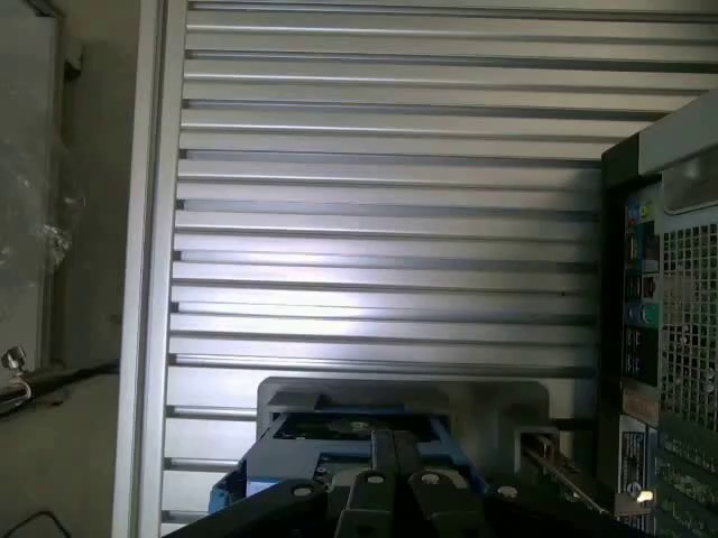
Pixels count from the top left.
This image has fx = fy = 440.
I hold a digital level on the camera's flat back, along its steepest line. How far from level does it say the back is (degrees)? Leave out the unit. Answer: 4
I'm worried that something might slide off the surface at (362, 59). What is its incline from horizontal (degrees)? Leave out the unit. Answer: 0
